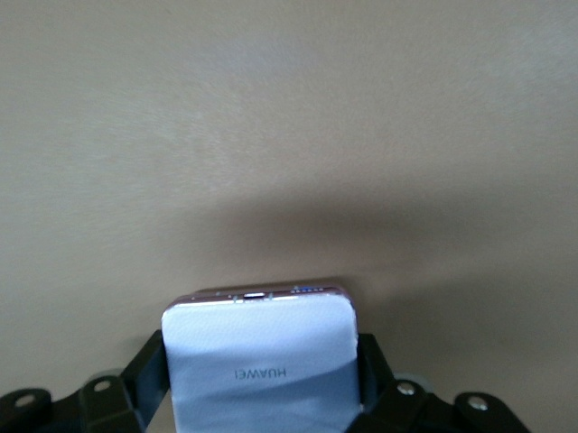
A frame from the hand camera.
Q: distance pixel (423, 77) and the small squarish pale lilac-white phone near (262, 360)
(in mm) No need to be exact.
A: 134 millimetres
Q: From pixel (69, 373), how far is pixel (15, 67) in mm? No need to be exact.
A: 136 millimetres
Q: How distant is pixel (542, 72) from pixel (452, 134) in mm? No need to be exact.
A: 47 millimetres
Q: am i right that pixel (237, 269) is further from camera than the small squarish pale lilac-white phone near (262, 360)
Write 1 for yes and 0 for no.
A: 1
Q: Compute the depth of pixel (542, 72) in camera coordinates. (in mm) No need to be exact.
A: 150 millimetres
